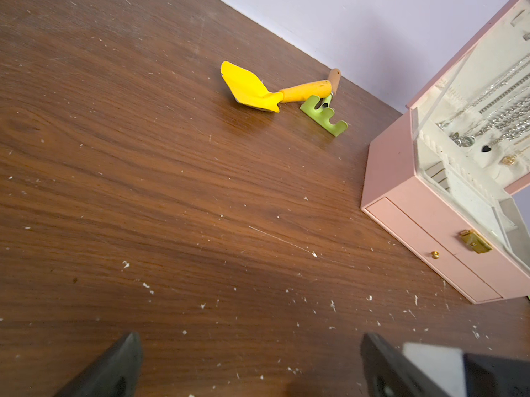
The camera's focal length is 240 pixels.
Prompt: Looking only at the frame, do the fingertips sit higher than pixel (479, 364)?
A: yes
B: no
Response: A

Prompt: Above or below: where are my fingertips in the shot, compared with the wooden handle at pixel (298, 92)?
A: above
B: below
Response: B

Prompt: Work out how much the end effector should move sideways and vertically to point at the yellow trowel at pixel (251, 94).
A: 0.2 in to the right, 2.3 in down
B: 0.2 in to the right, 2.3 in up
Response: B

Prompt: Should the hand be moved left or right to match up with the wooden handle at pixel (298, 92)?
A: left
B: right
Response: B

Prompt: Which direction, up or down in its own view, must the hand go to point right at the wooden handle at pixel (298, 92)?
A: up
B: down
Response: A

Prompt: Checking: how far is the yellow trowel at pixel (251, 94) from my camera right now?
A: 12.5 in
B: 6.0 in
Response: A

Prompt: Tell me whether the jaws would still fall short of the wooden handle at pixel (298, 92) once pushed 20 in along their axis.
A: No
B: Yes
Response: A

